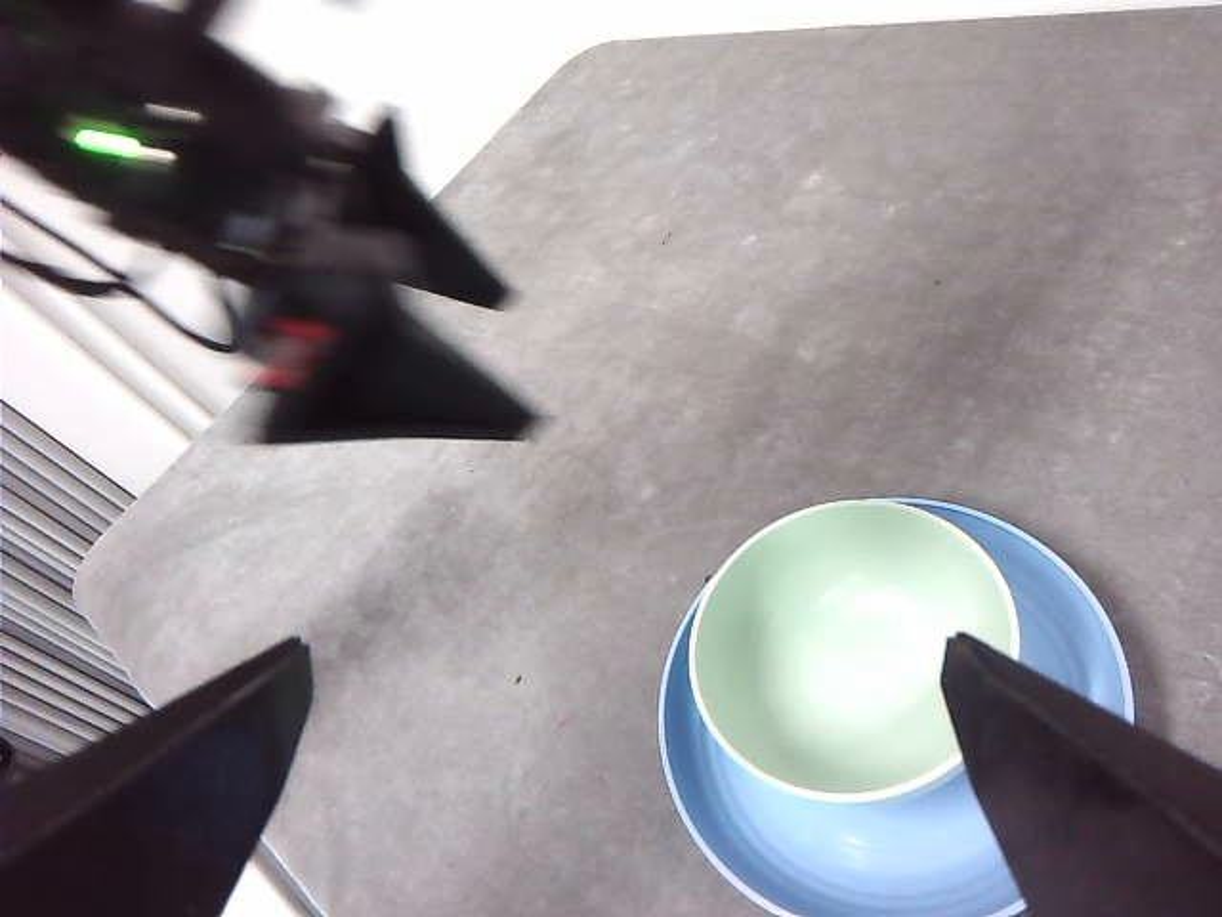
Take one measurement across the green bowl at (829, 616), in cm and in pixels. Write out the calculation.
True size: about 13.2 cm
Opposite edges: (776, 782), (920, 510)
Size in pixels = sqrt((920 - 776)^2 + (782 - 510)^2) = 308 px
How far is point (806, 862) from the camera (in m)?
0.360
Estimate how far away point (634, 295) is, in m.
0.664
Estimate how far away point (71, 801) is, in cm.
7.9
